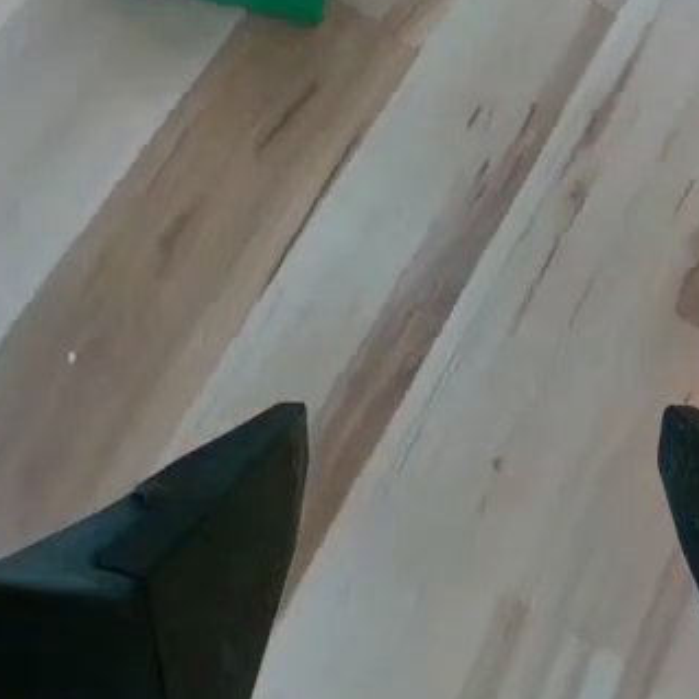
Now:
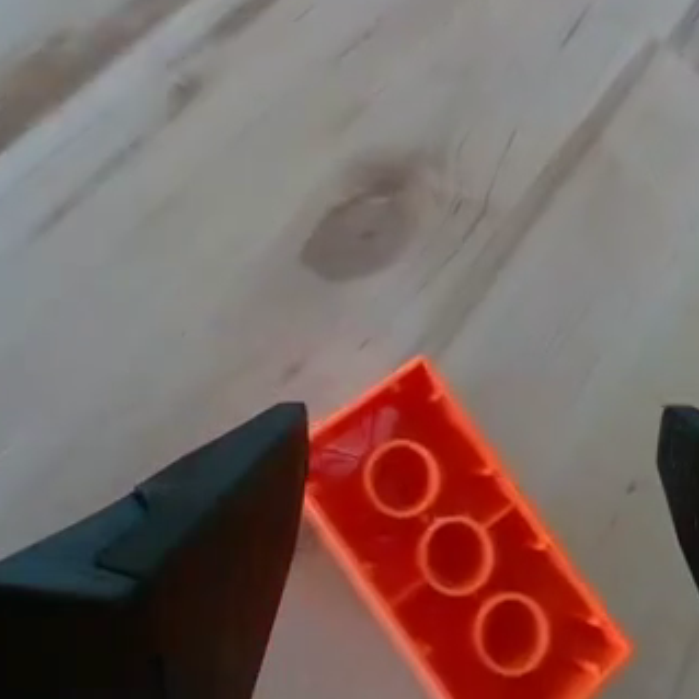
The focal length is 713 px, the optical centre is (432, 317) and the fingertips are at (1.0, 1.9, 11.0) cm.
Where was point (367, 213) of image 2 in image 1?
out of view
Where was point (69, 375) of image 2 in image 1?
[559, 427]
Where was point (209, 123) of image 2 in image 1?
[596, 220]
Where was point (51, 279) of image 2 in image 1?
[531, 359]
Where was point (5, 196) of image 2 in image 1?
[486, 302]
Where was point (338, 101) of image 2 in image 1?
[672, 188]
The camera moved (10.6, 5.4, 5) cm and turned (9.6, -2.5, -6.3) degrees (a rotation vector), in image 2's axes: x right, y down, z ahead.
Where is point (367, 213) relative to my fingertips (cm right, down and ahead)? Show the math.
In image 1: out of view, so can't triangulate
Depth ~ 15.7 cm
Right of the camera = (x - centre x) * depth / focal length = (367 - 432) * 15.7 / 713 = -1.4 cm
Down from the camera = (y - centre y) * depth / focal length = (213 - 317) * 15.7 / 713 = -2.3 cm
Offset = (right, down, depth) - fingertips = (-1.4, -2.3, 15.7) - (1.0, 1.9, 11.0) = (-2.4, -4.2, 4.7) cm
Between the fingers? no
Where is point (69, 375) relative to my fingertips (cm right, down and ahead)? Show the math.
In image 1: (559, 427)
Lens distortion: small
With the camera's turn undone = (559, 427) rotated by (-9.6, 2.5, 6.3) degrees = (577, 571)
Shift in x = 577 - 69 = 508 px
Pixels from centre = 577 - 432 = 145 px
Depth = (focal length * move right - pixels from centre * move ahead) / shift = (713 * 10.6 - 145 * 5) / 508 = (7557.8 - 725) / 508 = 6832.8 / 508 = 13.5 cm
Right of the camera = (x - centre x) * depth / focal length = (69 - 432) * 13.5 / 713 = -6.9 cm
Down from the camera = (y - centre y) * depth / focal length = (375 - 317) * 13.5 / 713 = 1.1 cm
Offset = (right, down, depth) - fingertips = (-6.9, 1.1, 13.5) - (1.0, 1.9, 11.0) = (-7.9, -0.8, 2.5) cm
Between the fingers? no
